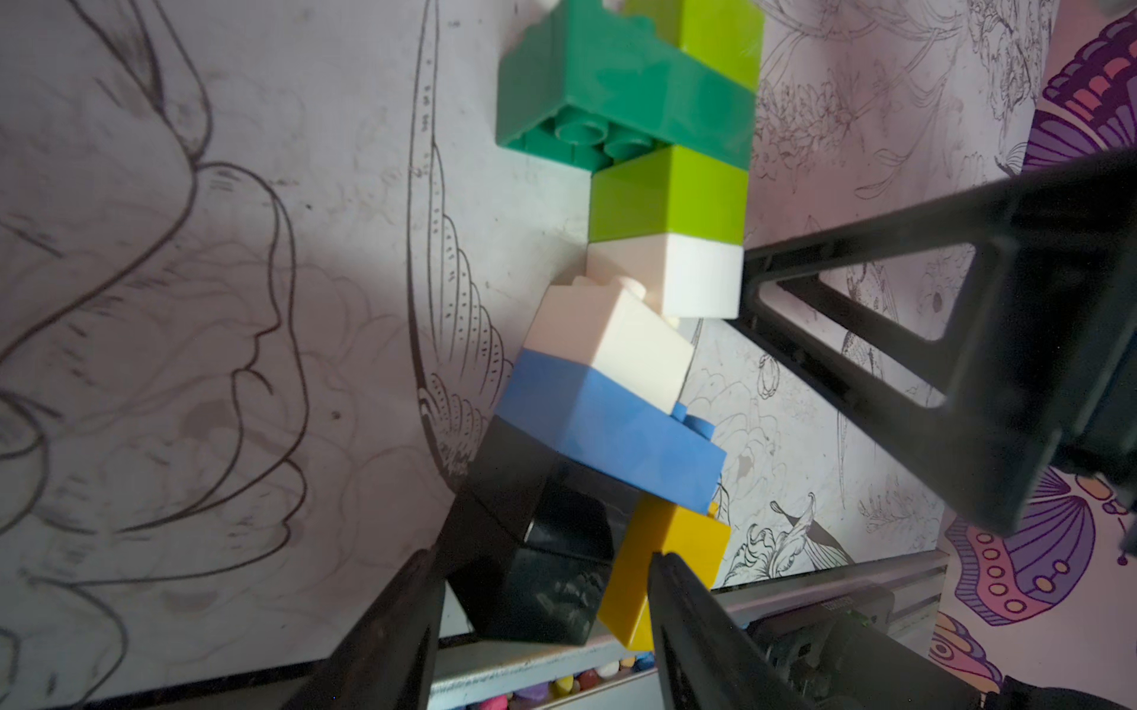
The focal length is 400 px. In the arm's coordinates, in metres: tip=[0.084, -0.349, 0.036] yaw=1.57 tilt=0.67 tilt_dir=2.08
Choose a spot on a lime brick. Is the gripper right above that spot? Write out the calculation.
Lime brick: at (673, 190)
Spot straight below the gripper: (550, 574)
Offset right in the image ≈ 0.033 m
Offset up in the image ≈ 0.085 m
Image right, in the arm's axes = (cos(yaw), sin(yaw)) = (cos(1.57), sin(1.57)) = (0.001, 1.000)
Image up, in the arm's axes = (-sin(yaw), cos(yaw)) = (-1.000, 0.001)
Move = offset right * image right + offset up * image up = 0.033 * (0.001, 1.000) + 0.085 * (-1.000, 0.001) = (-0.085, 0.033) m
New position = tip + move = (0.084, -0.349) + (-0.085, 0.033) = (-0.001, -0.316) m
Length of the move = sqrt((-0.085)^2 + 0.033^2) = 0.091 m
Lined up (within 0.02 m)? 0.091 >= 0.02, so no
